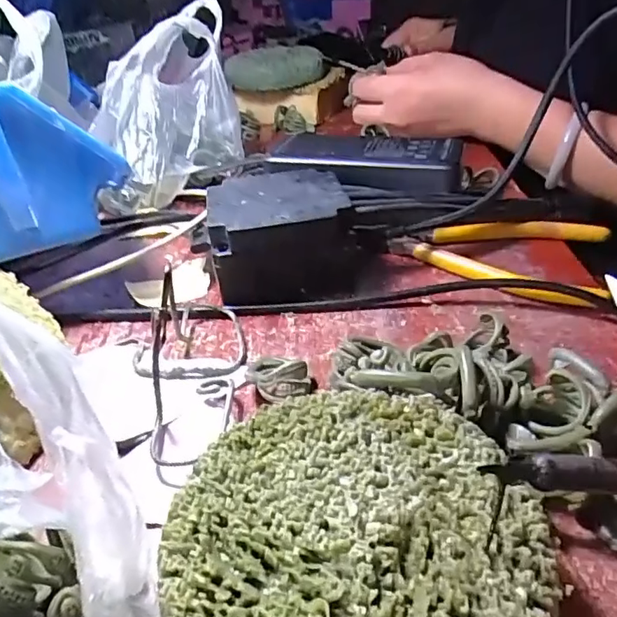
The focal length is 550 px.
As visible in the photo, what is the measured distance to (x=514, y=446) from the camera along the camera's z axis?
0.187 meters

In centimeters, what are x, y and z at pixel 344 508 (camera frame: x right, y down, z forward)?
(0.9, 5.3, 14.3)

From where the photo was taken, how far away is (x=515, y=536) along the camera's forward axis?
13.8 centimetres

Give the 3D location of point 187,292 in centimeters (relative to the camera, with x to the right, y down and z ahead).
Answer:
(-7.5, -1.0, 33.6)

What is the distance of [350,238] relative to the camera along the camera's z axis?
11.60 inches

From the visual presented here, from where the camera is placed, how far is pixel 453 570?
0.130 metres

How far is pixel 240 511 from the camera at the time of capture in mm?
147

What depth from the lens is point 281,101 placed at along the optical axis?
57.2 centimetres

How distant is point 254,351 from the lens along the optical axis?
0.276 m

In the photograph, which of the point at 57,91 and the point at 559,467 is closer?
the point at 559,467

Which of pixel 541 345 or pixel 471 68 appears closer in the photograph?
pixel 541 345

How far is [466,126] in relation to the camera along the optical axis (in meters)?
0.482

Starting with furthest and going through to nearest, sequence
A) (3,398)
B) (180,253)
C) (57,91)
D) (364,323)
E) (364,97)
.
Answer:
1. (364,97)
2. (57,91)
3. (180,253)
4. (364,323)
5. (3,398)

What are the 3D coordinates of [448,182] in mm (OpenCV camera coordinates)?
(86, -78, 336)

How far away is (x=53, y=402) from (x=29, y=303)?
146 mm

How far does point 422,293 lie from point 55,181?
0.199 meters

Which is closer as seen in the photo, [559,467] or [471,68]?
[559,467]

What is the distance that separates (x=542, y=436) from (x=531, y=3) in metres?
0.497

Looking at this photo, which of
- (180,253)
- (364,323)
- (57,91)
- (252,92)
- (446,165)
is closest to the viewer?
(364,323)

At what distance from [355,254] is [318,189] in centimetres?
4.8

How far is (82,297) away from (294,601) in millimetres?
256

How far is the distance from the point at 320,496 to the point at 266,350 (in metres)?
0.132

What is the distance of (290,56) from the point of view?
568mm
